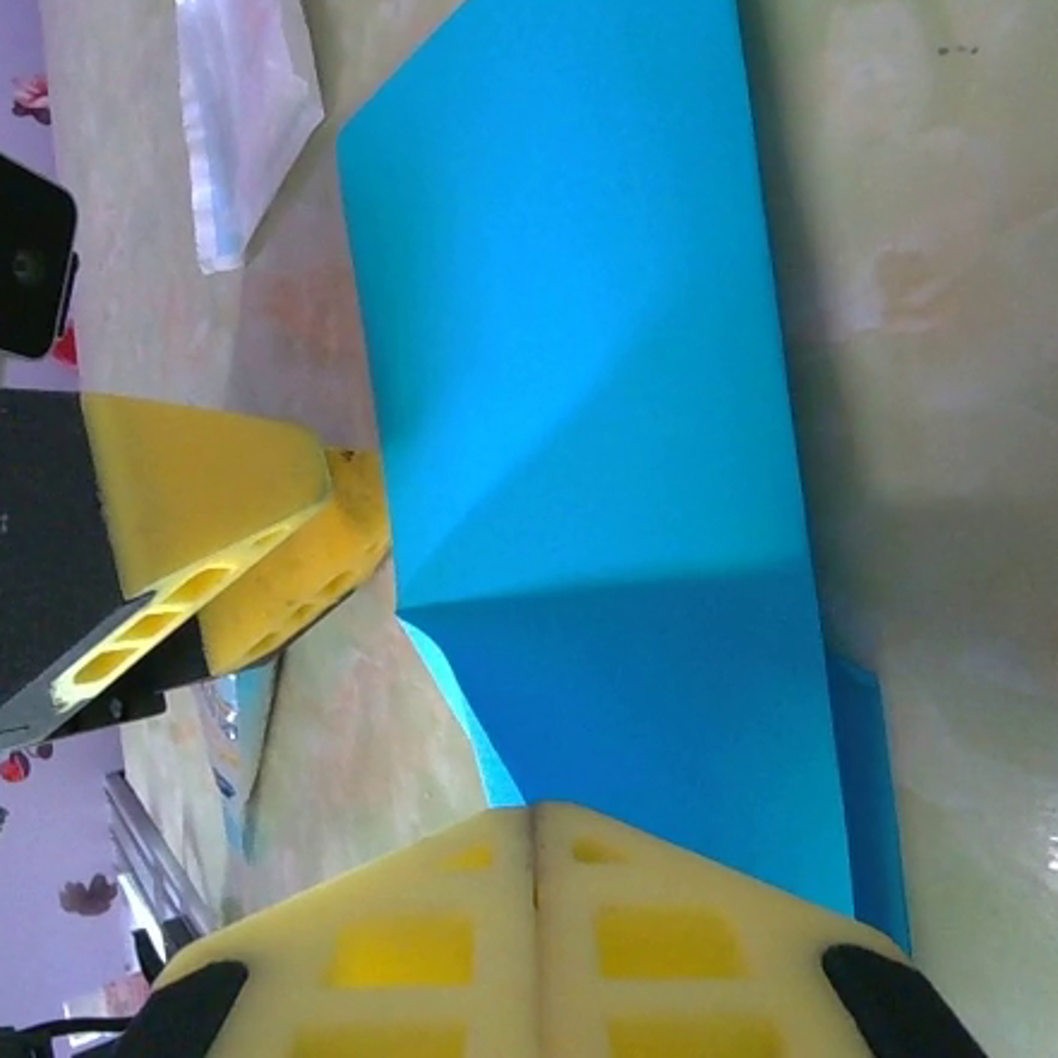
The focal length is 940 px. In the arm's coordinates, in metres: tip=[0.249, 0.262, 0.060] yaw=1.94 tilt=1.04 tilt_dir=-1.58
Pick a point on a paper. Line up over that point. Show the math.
Paper: pixel (250, 87)
Going straight down, the gripper lands at: (808, 757)
Offset right in the picture ≈ -0.190 m
Offset up in the picture ≈ 0.130 m
Picture right, in the arm's axes = (cos(yaw), sin(yaw)) = (cos(1.94), sin(1.94)) = (-0.361, 0.933)
Picture up, in the arm's axes = (-sin(yaw), cos(yaw)) = (-0.933, -0.361)
Move = offset right × picture right + offset up × picture up = -0.190 × (-0.361, 0.933) + 0.130 × (-0.933, -0.361) = (-0.053, -0.224) m
Target = tip + move = (0.249, 0.262) + (-0.053, -0.224) = (0.196, 0.038) m
Length of the move = √((-0.053)² + (-0.224)²) = 0.230 m
Lined up before the move (within 0.02 m)? 0.230 ≥ 0.02, so no
